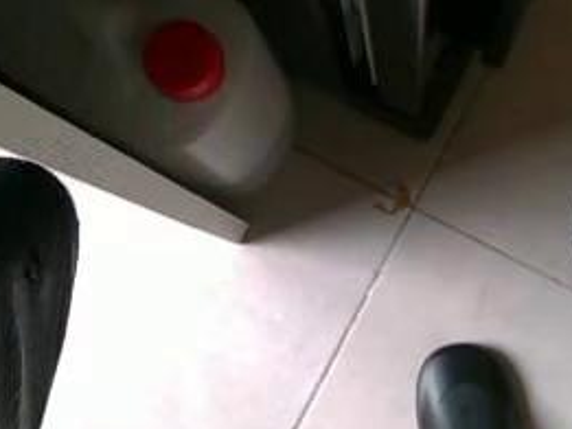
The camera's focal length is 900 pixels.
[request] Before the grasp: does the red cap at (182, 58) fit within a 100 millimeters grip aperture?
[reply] Yes
